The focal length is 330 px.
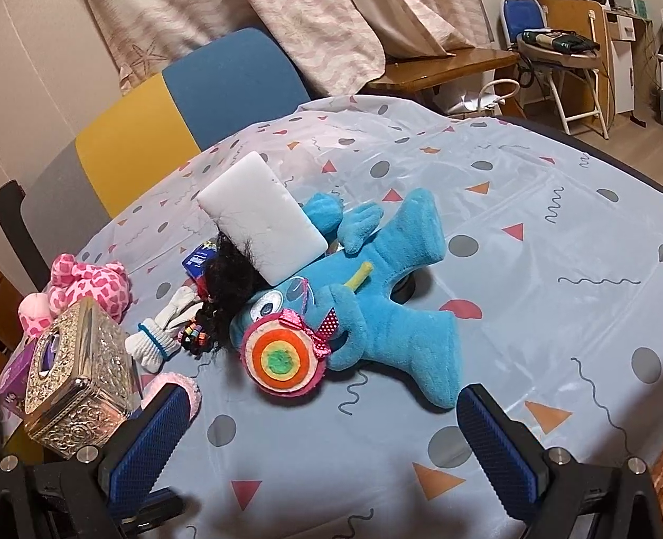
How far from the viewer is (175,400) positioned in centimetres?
9.4

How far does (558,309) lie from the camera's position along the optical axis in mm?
214

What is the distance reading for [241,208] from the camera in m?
0.225

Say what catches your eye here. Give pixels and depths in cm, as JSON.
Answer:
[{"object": "worktop", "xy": [515, 237], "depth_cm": 28.9}]

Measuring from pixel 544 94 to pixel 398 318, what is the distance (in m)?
1.781

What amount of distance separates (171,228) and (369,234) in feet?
1.677

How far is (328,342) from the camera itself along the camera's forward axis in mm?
216

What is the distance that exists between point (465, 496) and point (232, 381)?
0.734 feet

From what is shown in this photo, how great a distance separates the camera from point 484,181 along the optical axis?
36.7 cm

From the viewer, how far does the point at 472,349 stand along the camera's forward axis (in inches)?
8.78

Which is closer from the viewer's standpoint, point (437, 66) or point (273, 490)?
point (273, 490)

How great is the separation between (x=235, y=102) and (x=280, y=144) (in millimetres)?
443

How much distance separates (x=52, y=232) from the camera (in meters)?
0.840

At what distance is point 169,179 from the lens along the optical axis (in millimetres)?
790

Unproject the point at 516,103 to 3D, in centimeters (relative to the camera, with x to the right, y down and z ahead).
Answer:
(66.2, -60.3, 91.9)

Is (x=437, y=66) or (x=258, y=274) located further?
(x=437, y=66)

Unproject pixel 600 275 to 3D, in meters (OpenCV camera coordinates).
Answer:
(0.239, 0.000, 0.215)

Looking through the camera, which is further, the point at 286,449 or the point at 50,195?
the point at 50,195
